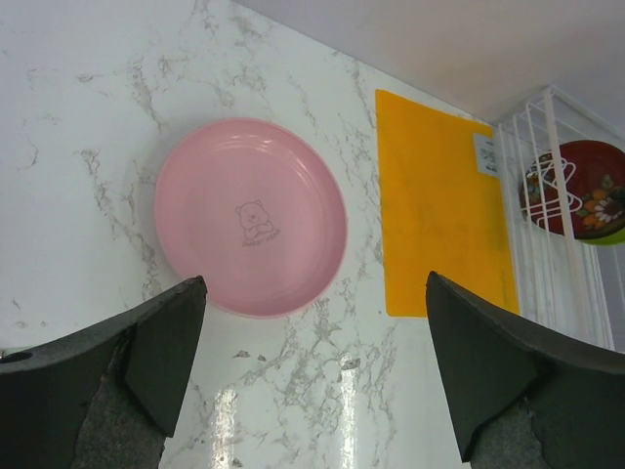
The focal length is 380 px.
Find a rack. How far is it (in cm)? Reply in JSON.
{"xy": [561, 290], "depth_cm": 67.5}
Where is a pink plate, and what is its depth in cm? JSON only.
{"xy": [250, 207], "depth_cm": 39.3}
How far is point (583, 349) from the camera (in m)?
0.077
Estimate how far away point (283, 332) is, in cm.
38.3
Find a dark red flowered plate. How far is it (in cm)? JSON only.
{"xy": [593, 163], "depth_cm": 60.0}
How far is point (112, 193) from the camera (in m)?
0.329
